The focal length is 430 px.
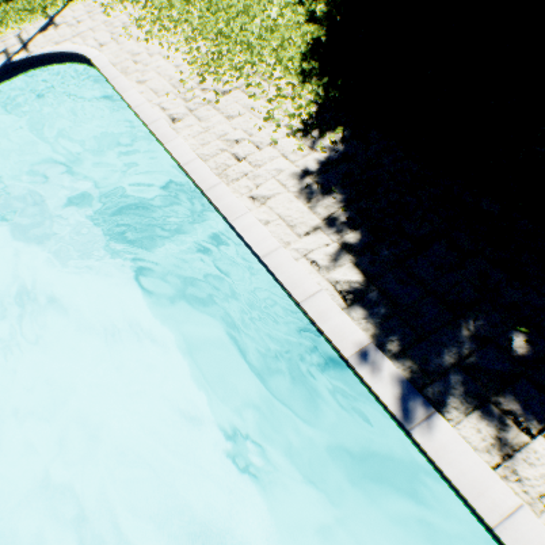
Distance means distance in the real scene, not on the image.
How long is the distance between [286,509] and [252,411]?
1420mm

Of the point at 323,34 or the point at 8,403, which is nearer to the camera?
the point at 8,403

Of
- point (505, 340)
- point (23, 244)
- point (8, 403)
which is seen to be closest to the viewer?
point (505, 340)

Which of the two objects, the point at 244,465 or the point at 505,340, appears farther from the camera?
the point at 244,465

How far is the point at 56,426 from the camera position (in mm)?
7230

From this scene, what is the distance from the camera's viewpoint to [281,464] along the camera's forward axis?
6.17 meters

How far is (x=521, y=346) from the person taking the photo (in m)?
4.22

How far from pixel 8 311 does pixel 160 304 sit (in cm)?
373

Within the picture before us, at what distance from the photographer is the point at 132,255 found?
31.7ft

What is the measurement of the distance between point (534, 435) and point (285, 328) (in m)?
3.64

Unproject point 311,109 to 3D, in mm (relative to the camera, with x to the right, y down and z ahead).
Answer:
(630, -2742, 7221)

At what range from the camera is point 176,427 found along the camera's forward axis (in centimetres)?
681

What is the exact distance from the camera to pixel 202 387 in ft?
23.6

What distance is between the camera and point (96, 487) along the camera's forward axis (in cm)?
644

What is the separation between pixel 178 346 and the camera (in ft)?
25.6

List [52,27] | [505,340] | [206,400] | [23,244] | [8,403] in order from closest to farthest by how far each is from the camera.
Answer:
[505,340]
[206,400]
[8,403]
[23,244]
[52,27]

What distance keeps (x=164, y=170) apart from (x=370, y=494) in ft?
24.0

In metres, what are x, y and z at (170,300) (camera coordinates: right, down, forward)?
(-2.06, 0.55, 8.55)

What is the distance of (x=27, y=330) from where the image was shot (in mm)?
8823

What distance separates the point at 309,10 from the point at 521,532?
1006 centimetres

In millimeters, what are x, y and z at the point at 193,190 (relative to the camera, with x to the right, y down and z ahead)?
(-1414, -1452, 7517)

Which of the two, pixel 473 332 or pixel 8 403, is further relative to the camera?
pixel 8 403

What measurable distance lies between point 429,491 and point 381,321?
174cm
